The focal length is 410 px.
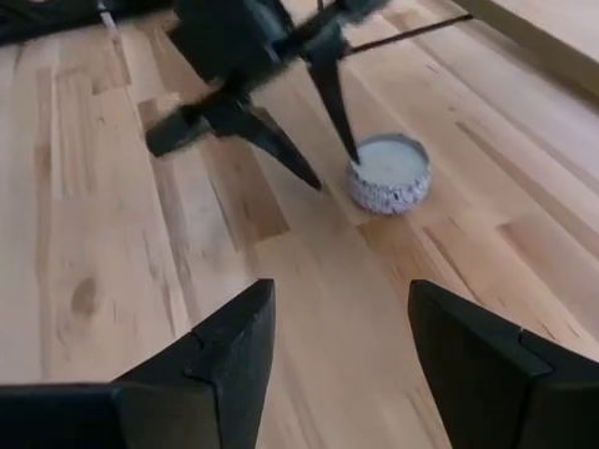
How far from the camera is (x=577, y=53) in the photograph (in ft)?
0.547

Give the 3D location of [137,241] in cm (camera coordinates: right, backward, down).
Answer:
(-12.5, -31.7, 1.3)

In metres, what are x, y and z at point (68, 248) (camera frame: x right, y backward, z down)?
(-0.181, -0.320, 0.019)

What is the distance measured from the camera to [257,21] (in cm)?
19.1

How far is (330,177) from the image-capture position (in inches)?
13.30

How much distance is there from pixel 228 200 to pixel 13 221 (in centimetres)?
18.5

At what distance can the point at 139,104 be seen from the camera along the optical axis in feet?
1.420

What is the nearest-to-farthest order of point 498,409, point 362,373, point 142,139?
1. point 498,409
2. point 362,373
3. point 142,139

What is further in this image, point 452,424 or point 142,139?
point 142,139

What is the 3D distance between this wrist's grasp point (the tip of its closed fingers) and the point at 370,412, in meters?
0.147

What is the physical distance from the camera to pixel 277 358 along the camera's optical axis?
24.9cm

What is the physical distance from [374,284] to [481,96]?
0.235m

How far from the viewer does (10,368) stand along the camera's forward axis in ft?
0.860

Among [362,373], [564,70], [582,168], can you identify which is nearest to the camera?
[564,70]

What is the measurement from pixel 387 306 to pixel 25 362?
0.237 metres

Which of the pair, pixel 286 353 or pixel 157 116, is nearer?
pixel 286 353

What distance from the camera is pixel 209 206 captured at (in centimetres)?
33.2

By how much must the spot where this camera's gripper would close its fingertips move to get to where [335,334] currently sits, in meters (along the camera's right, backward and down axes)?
(0.009, -0.145, 0.051)

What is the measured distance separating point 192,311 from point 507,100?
1.109 ft

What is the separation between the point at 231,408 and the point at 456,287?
231 millimetres

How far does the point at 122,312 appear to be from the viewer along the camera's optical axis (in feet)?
0.916

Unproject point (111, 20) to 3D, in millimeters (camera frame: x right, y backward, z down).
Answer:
(-253, -549, -276)

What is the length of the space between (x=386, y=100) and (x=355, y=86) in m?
0.040

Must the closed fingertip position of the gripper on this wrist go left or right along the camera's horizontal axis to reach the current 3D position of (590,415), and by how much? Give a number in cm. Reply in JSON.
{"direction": "right", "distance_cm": 2.1}

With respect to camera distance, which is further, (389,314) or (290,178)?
(290,178)

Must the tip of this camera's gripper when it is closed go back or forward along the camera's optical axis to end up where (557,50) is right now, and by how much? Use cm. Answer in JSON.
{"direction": "forward", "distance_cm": 6.6}

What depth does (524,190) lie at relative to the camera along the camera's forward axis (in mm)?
310
